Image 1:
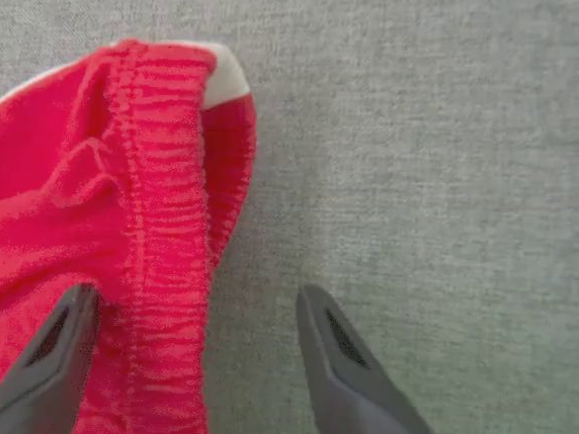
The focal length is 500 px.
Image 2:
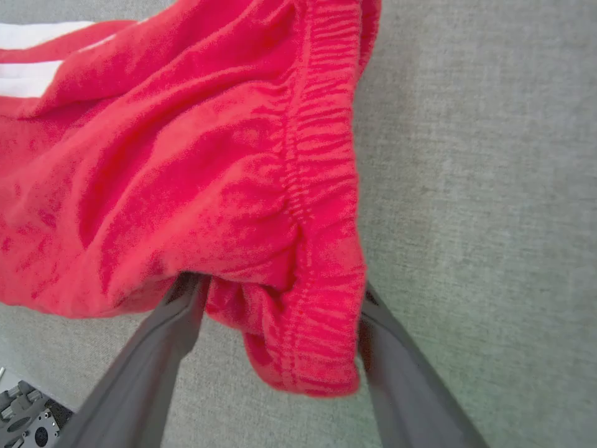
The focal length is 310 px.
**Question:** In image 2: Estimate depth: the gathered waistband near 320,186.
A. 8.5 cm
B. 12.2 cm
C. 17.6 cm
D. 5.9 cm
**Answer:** A

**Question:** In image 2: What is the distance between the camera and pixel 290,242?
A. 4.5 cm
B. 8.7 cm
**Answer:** B

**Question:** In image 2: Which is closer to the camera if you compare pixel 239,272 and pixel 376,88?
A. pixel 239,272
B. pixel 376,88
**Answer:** A

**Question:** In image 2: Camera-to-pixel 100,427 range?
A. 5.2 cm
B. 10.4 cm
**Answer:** A

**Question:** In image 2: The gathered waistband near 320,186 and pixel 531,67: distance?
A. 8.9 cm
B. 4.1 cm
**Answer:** A

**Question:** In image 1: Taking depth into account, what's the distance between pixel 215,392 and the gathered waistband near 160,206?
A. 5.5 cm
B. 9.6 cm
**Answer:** A

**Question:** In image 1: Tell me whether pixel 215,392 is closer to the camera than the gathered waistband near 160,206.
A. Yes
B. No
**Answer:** B

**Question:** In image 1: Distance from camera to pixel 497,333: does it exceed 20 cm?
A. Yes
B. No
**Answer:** B

